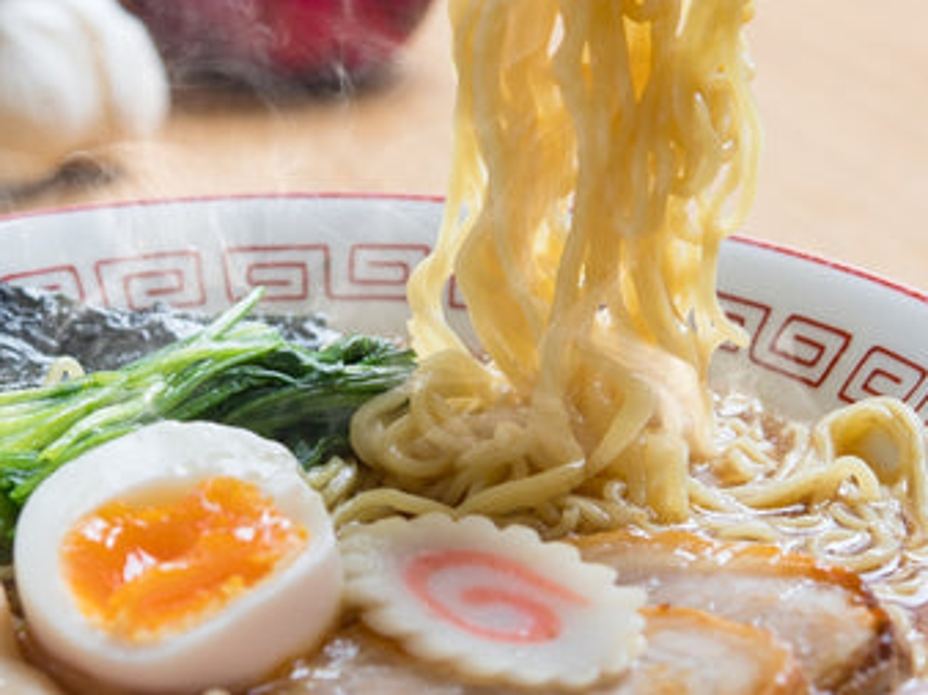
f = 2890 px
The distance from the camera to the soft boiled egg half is 39.6cm.
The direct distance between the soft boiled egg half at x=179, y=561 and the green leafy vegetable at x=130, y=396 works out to 6.4cm.
